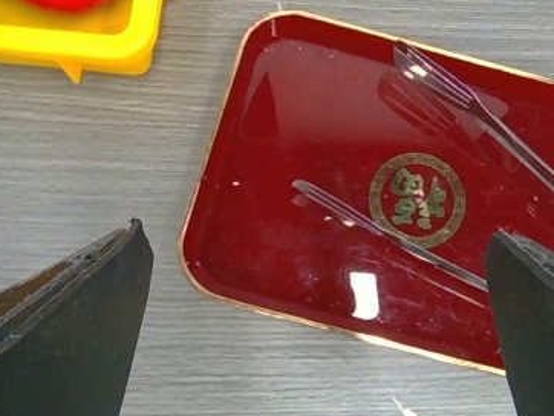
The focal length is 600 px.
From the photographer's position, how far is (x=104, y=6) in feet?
1.168

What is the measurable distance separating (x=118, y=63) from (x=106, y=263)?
0.195 metres

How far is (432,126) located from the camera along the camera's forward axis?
13.50 inches

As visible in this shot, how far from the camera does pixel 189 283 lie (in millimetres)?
334

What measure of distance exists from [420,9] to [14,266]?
276 millimetres

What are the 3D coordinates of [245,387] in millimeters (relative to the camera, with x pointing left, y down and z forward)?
(16, 94, 324)

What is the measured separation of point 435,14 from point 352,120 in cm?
8.8

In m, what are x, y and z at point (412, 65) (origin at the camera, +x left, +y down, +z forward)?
(-0.080, -0.084, 0.344)

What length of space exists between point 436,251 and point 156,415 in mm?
172

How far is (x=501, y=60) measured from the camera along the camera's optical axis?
1.157ft

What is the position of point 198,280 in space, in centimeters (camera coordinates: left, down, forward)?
(4.1, 3.8, 32.9)

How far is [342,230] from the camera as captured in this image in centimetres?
33.6

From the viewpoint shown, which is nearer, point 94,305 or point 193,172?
point 94,305

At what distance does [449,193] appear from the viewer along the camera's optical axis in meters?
0.337

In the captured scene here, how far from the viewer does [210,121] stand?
1.147 ft

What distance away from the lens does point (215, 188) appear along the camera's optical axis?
0.341 m

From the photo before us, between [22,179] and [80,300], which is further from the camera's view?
[22,179]

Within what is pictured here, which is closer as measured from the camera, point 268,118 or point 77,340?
point 77,340

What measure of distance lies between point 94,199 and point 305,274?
0.124 meters

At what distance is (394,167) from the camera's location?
0.340 m
